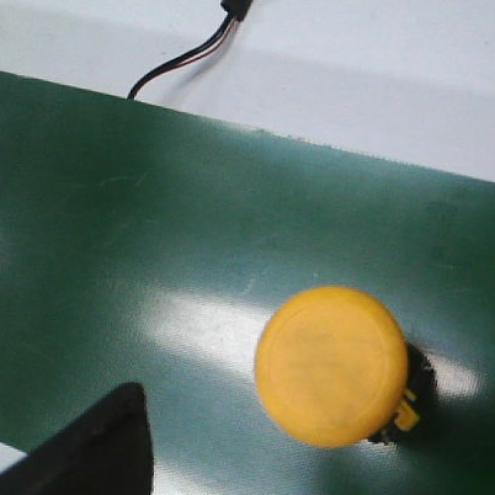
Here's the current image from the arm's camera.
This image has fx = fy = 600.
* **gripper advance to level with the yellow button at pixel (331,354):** 0.031 meters
